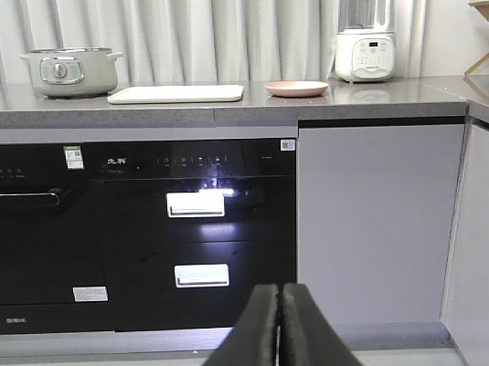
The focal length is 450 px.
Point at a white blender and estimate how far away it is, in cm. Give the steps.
Pixel: (366, 41)
Edge pixels: (336, 41), (394, 41)
Apparent span = 394 − 336 = 58 px
True span ≈ 20.0 cm
Distance from the camera = focal length × true span / apparent span = 450 × 20.0 / 58 = 155.2 cm
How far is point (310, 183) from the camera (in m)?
1.289
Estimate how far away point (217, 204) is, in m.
1.312
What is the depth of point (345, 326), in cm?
148.4
